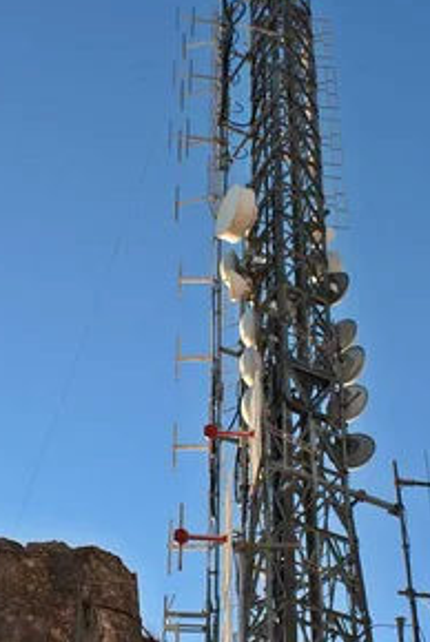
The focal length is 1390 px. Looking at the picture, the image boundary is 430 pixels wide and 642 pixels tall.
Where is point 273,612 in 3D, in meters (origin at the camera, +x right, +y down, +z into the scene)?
(0.74, 3.65, 17.27)

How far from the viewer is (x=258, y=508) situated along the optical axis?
18.6 metres

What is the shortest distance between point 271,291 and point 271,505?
12.5ft

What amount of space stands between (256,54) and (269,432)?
25.1ft

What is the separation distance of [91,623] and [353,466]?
13059mm

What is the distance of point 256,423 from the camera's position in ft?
61.2

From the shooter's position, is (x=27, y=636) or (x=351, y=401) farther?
(x=351, y=401)

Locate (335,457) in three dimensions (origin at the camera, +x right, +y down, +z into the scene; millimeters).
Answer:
(1682, 1897, 19342)

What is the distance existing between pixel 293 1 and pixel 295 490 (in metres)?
9.45

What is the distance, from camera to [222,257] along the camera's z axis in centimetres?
2140

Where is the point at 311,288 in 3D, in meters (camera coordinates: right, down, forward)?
(1.44, -0.47, 21.01)

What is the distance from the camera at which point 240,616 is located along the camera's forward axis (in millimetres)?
17592

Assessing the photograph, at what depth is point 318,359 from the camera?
20.4 m

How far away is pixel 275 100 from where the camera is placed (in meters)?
22.4

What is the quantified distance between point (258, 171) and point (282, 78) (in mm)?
1683

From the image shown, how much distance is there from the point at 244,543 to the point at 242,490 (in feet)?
5.86

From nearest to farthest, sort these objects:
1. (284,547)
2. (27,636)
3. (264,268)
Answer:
1. (27,636)
2. (284,547)
3. (264,268)

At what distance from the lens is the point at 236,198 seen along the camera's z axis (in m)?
20.7

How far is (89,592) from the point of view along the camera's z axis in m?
6.95

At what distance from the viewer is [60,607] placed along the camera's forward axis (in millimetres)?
6782

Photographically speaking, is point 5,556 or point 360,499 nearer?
point 5,556

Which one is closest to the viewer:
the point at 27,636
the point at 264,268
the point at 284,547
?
the point at 27,636

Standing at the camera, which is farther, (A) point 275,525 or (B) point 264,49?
(B) point 264,49
